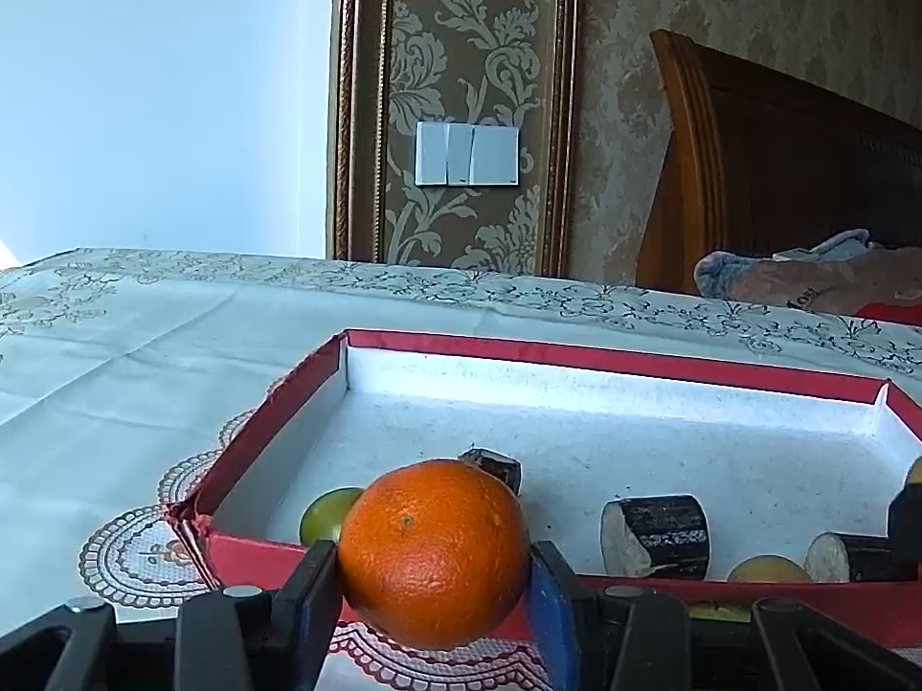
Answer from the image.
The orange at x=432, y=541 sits 0.139 m from the camera.
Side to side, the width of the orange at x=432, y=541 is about 0.039 m.
